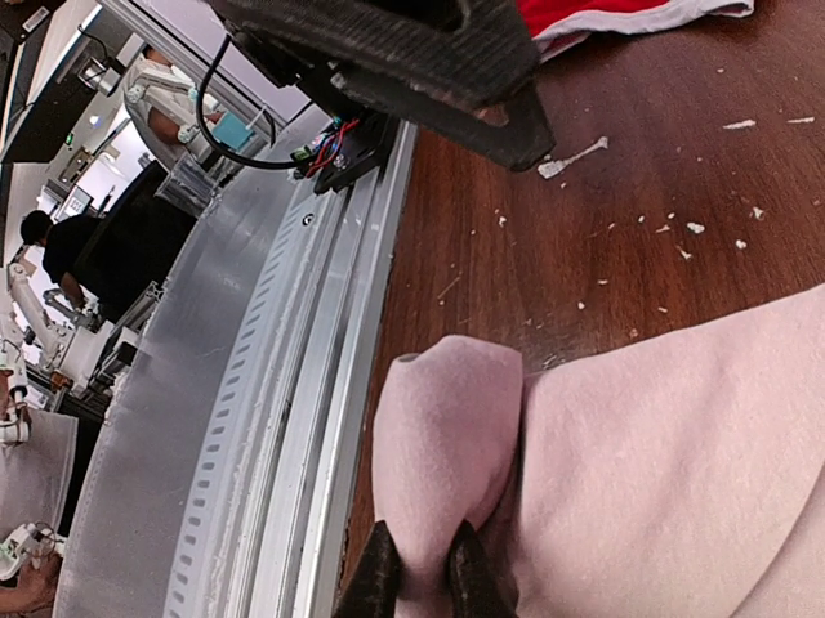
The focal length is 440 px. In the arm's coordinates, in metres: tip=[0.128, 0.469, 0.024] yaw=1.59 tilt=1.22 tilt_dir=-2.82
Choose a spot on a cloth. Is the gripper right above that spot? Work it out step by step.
Cloth: pixel (660, 460)
Spot straight below the gripper: (473, 548)
Gap right in the image ~ 0.054 m
Gap up in the image ~ 0.007 m
Image right, in the arm's axes = (cos(yaw), sin(yaw)) = (cos(1.59), sin(1.59)) = (-0.019, 1.000)
Image up, in the arm's axes = (-sin(yaw), cos(yaw)) = (-1.000, -0.019)
Move = gap right * image right + gap up * image up = 0.054 * (-0.019, 1.000) + 0.007 * (-1.000, -0.019) = (-0.008, 0.054) m
Target = tip + move = (0.128, 0.469) + (-0.008, 0.054) = (0.120, 0.523) m
Length of the move = sqrt((-0.008)**2 + 0.054**2) = 0.055 m
Lined up (within 0.02 m)? 0.055 >= 0.02, so no
